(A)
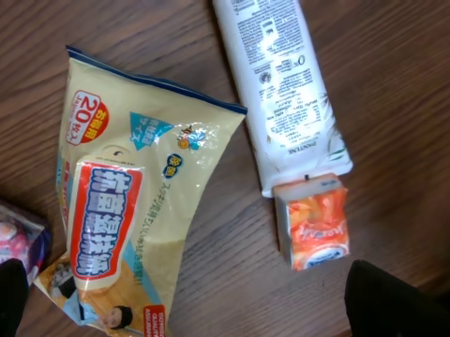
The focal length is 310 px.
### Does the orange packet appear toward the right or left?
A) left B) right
B) right

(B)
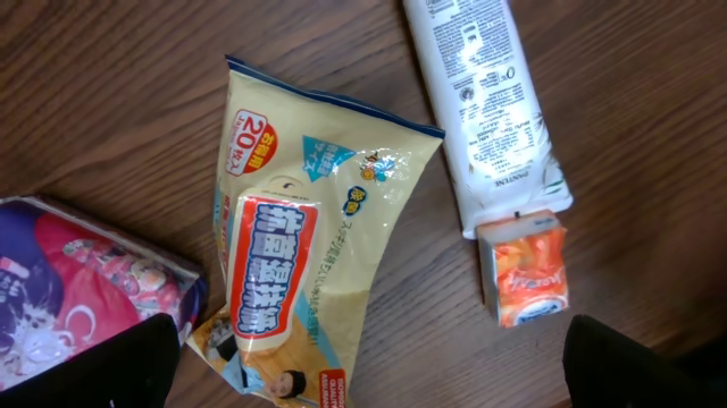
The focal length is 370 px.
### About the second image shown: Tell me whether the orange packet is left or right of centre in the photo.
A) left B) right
B) right

